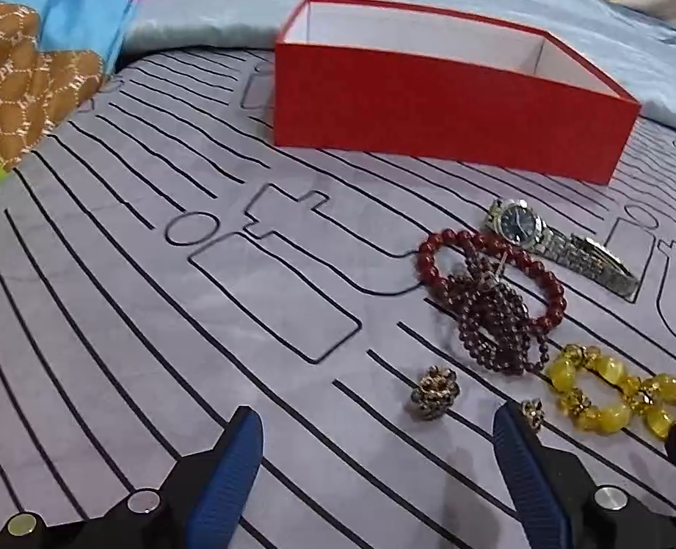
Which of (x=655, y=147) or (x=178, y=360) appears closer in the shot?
(x=178, y=360)

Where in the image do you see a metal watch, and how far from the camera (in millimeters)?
(558,244), 206 millimeters

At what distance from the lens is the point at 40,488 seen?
112mm

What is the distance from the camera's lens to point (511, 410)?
0.354 feet

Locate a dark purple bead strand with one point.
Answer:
(492,321)

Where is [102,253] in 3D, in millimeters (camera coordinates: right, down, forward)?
(-109, -10, 189)

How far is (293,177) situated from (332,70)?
2.50 inches

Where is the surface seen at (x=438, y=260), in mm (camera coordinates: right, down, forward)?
(46, -6, 202)

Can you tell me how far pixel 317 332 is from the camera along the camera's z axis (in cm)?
16.9

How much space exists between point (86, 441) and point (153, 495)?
0.073m

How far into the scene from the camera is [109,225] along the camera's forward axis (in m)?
0.203

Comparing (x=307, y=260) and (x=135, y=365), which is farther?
(x=307, y=260)

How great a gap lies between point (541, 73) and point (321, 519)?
418 millimetres

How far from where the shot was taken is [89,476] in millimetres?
119

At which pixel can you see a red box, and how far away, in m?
(448, 123), 0.251 m

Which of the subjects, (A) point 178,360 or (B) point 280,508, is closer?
(B) point 280,508

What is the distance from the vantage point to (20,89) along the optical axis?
0.318 meters

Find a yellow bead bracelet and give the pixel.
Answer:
(624, 395)

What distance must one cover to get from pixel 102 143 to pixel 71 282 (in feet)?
0.417

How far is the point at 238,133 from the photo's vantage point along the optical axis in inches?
10.87

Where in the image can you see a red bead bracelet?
[529,285]

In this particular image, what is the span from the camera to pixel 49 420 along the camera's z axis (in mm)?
130
